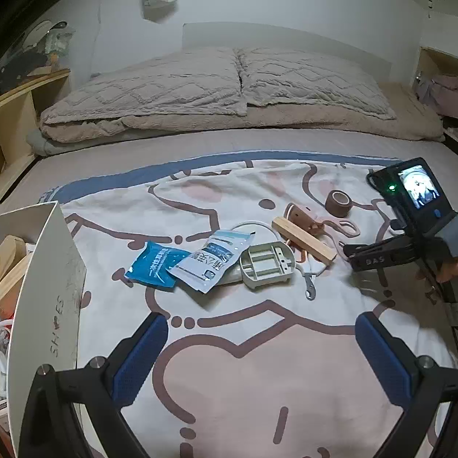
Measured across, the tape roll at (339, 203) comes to 4.3 cm.
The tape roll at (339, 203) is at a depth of 33.2 cm.
